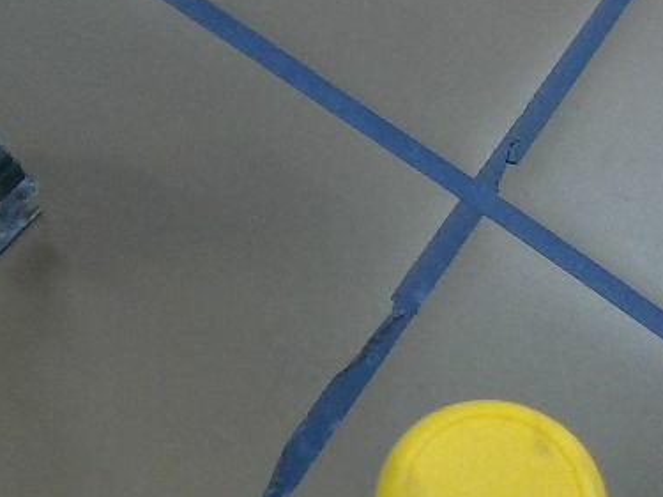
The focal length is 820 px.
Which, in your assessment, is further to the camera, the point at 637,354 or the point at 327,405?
the point at 637,354

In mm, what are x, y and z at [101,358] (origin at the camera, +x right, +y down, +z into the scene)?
(-69, 33, 255)

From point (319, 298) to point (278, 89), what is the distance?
3.08 inches

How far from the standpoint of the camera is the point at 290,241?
27.7 cm

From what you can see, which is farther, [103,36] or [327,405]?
[103,36]

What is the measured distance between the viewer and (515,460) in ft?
0.446

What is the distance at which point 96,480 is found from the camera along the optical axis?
243 millimetres

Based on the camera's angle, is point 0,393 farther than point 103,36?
No

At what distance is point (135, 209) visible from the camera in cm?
27.4

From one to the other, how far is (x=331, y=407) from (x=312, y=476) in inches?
0.87

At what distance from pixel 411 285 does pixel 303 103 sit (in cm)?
7.6

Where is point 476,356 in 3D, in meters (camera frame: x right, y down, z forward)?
(0.048, 0.036, 0.271)

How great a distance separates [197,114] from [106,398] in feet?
0.328

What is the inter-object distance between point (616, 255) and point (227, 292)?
139 millimetres

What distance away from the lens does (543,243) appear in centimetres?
28.9

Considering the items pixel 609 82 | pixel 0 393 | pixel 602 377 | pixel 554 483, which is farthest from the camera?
pixel 609 82

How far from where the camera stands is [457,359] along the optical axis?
0.270 metres

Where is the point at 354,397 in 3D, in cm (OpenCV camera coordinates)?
(0.7, 4.7, 26.0)

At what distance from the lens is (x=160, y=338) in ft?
0.853

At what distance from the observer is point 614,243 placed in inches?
11.57

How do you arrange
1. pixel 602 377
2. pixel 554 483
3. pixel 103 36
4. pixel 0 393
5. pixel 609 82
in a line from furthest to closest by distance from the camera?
1. pixel 609 82
2. pixel 103 36
3. pixel 602 377
4. pixel 0 393
5. pixel 554 483

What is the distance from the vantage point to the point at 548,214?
0.294m

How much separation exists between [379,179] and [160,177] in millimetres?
73
